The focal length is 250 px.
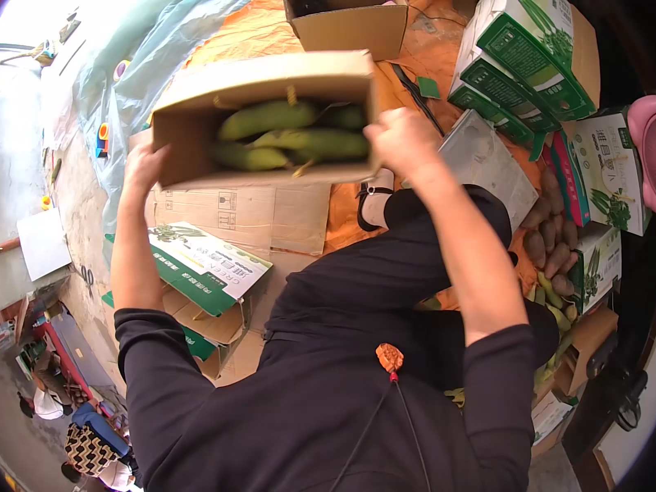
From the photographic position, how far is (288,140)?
439mm

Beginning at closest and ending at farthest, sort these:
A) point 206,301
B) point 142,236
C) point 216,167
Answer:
point 142,236
point 206,301
point 216,167

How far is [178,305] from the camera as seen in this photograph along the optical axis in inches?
22.31

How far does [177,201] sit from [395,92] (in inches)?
30.52

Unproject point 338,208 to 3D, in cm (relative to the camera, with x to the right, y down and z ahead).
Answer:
(2.9, -10.6, 71.3)

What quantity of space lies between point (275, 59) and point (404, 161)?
2.144 ft

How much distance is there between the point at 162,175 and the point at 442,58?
32.37 inches

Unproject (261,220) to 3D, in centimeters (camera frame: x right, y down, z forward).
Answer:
(-19.8, -7.6, 73.4)

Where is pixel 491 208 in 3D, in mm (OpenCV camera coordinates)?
(227, -51, 293)

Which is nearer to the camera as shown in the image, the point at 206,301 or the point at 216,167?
the point at 206,301

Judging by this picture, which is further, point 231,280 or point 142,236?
point 231,280

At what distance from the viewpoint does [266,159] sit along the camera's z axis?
1.514 ft

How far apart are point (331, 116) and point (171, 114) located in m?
0.293

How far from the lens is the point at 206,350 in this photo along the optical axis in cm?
50.2

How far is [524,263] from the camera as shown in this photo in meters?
0.687

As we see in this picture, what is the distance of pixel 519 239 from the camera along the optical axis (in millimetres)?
670

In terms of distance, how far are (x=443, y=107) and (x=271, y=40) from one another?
571mm

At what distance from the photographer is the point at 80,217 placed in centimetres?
82.1

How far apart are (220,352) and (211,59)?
91.7cm

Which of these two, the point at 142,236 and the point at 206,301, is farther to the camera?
the point at 206,301

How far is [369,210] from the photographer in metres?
0.614

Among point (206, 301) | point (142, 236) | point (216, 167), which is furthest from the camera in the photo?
point (216, 167)

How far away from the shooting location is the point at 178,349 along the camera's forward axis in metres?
0.237
